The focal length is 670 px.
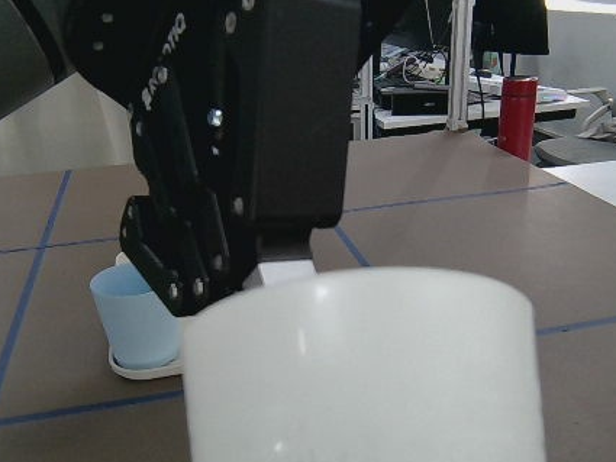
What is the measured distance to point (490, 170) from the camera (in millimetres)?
1149

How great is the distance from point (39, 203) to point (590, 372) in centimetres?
86.6

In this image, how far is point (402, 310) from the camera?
14.1 centimetres

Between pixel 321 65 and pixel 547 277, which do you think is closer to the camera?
pixel 321 65

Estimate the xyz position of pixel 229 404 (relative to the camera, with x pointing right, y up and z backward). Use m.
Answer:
(-0.017, -0.039, -0.147)

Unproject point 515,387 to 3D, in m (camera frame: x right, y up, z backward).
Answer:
(0.047, -0.035, -0.149)

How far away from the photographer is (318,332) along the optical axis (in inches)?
5.49

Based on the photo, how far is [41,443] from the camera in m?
0.523

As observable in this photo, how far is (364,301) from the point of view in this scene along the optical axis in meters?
0.141

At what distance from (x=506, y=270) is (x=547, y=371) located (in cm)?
21.2

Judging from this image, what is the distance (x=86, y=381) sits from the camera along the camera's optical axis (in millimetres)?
602

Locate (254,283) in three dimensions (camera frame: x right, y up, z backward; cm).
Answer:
(-1.6, -1.6, -19.9)

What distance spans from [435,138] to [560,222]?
1.621ft

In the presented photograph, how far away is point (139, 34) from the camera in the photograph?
0.804ft

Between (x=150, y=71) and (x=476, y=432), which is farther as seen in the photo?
(x=150, y=71)

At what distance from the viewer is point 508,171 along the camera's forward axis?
1.136m

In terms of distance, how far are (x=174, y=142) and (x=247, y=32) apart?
60 mm

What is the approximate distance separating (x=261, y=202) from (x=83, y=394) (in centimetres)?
45.6

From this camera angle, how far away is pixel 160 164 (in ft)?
0.822

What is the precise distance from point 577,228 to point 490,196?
0.555 feet

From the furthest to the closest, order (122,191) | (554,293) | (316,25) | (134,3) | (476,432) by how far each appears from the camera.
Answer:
(122,191), (554,293), (134,3), (316,25), (476,432)

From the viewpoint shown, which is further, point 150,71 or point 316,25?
point 150,71

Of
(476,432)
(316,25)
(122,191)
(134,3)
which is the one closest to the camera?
(476,432)
